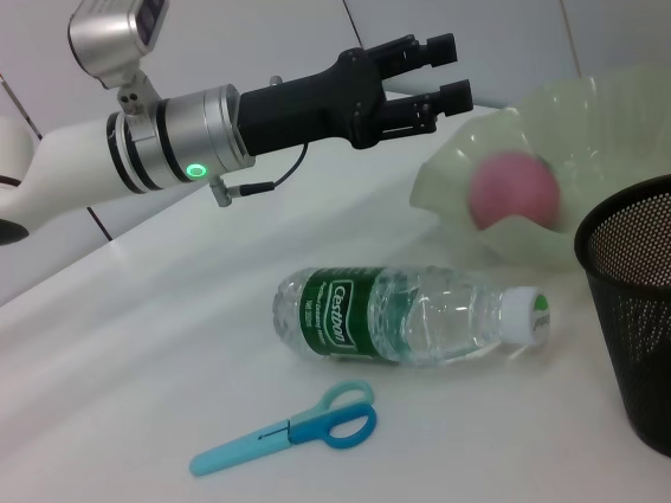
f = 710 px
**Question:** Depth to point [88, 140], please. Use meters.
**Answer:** ~0.461 meters.

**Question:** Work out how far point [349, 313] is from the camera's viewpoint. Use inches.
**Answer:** ~17.2 inches.

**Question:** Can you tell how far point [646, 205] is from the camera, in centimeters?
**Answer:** ~32.6 centimeters.

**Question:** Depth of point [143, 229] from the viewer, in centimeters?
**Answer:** ~84.3 centimeters.

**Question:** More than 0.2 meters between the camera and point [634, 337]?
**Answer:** Yes.

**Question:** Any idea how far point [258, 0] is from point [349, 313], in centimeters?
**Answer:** ~54.0 centimeters.

